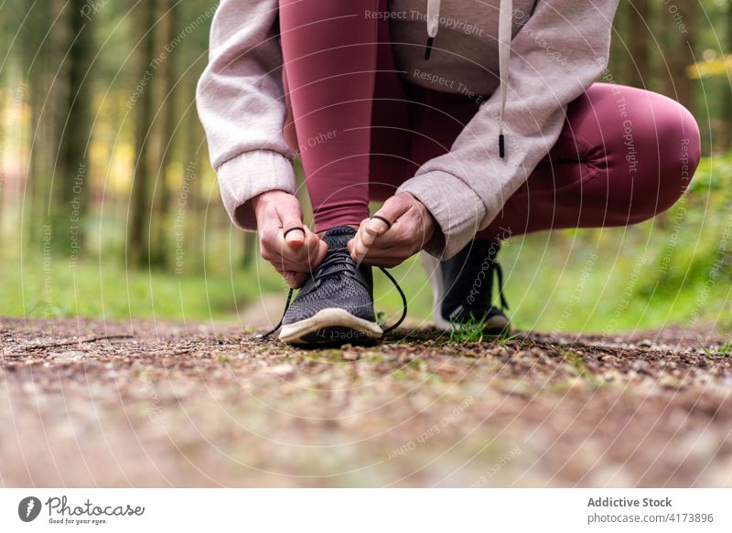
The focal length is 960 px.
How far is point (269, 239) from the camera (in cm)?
96.1
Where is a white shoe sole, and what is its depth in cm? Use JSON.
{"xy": [330, 328], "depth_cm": 94.9}
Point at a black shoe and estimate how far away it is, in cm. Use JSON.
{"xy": [335, 301], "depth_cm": 96.2}
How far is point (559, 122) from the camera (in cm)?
108.0
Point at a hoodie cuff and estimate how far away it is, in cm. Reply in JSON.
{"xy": [447, 210], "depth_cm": 98.8}
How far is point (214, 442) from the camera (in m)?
0.761
